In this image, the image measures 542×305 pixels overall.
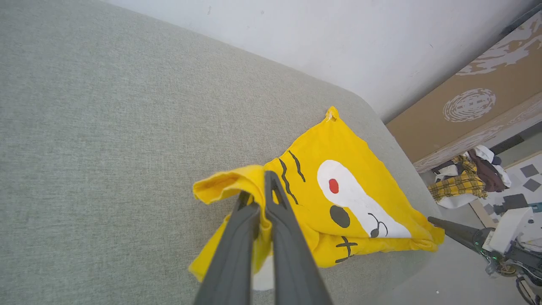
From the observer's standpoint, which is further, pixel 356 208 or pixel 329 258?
pixel 356 208

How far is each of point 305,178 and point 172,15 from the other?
481mm

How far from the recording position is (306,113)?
1.255 feet

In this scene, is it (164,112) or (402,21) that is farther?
(402,21)

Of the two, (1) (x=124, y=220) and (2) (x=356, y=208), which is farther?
(2) (x=356, y=208)

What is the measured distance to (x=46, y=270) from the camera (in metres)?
0.131

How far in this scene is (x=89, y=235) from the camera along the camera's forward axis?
15.0 centimetres

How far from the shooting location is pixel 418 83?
0.932 metres

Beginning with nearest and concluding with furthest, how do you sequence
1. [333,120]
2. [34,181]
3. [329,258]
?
[34,181] → [329,258] → [333,120]

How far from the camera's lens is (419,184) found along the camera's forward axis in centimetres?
47.0

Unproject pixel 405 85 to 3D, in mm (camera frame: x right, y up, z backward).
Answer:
(608, 272, -923)

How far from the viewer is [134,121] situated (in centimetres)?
20.9

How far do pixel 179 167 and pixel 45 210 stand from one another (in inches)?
3.91

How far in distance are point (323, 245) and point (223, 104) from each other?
21.5 centimetres

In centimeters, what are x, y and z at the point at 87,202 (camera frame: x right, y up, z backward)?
(-14.0, -4.3, -15.8)

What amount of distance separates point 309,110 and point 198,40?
231 mm

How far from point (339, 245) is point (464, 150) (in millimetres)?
1098

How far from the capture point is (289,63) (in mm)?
675

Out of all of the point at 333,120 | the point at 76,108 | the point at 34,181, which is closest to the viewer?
the point at 34,181

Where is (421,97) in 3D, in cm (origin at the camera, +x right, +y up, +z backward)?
(76.4, 24.9, -103.7)

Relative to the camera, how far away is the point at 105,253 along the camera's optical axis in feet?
0.496

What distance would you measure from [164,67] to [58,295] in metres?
0.251

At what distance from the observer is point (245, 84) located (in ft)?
1.126
